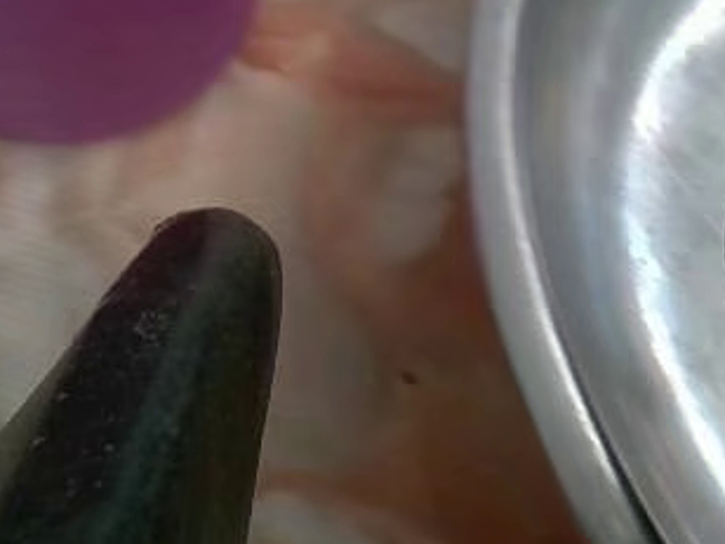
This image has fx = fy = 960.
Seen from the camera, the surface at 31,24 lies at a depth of 4.2 inches.
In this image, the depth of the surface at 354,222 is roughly 5.5 inches.
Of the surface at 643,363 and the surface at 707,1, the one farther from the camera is the surface at 707,1.
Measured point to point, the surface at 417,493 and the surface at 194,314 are 2.2 inches apart.
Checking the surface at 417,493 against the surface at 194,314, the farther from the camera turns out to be the surface at 417,493.
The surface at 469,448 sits 4.9 inches from the camera.
